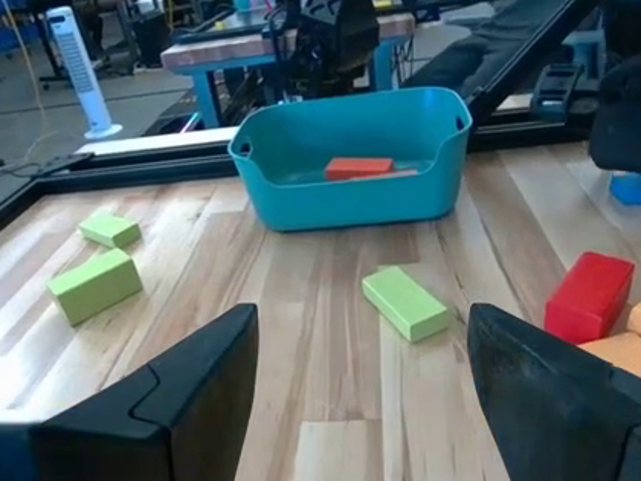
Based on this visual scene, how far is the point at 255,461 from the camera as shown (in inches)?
9.88

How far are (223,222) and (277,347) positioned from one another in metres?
0.193

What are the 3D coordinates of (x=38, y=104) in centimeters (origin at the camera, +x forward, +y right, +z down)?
(434.2, -247.8, -119.5)

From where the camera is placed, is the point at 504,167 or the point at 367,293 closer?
the point at 367,293

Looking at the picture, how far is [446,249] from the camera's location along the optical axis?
0.388 m

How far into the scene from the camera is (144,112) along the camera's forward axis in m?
3.834

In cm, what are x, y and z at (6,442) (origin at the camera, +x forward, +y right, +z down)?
(3.5, -2.2, 1.4)

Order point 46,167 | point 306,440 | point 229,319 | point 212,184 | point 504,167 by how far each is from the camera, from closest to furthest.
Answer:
point 229,319 < point 306,440 < point 504,167 < point 212,184 < point 46,167

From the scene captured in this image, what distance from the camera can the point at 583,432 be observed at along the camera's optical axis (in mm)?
68

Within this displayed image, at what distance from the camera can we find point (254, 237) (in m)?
0.446

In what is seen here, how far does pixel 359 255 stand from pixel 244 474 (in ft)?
0.644

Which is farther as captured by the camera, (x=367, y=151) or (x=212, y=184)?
(x=212, y=184)

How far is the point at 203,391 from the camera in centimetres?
7.0

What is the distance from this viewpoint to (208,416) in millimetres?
72

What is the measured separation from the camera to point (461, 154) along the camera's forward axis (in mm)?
398

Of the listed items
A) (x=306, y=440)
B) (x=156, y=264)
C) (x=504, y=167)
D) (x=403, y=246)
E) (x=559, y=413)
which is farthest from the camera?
(x=504, y=167)

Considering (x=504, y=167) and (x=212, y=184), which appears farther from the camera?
(x=212, y=184)

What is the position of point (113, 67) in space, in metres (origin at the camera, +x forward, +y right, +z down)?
(5.016, -2.099, -1.750)

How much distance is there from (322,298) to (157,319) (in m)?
0.122

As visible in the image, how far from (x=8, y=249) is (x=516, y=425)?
54.2 cm

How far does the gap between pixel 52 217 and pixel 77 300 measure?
22.8cm

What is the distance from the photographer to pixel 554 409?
75mm

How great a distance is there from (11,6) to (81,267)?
17.026 ft
